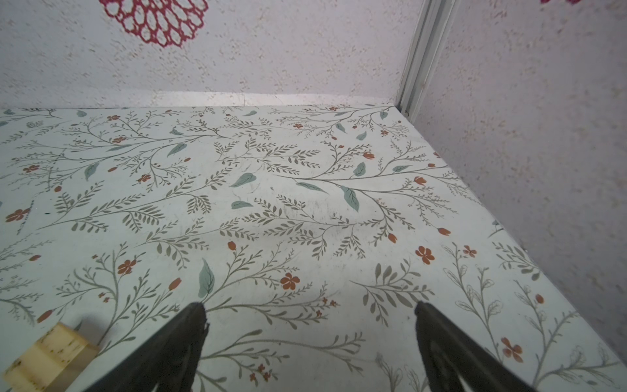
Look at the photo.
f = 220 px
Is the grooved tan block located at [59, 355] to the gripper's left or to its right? To line up with the grooved tan block located at [59, 355], the gripper must shift left.
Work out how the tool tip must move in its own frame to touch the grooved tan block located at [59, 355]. Measured from the fingertips in the gripper frame, the grooved tan block located at [59, 355] lies 6.0 in left, 2.2 in down and 0.6 in forward.
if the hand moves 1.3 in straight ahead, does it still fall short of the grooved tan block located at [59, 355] No.
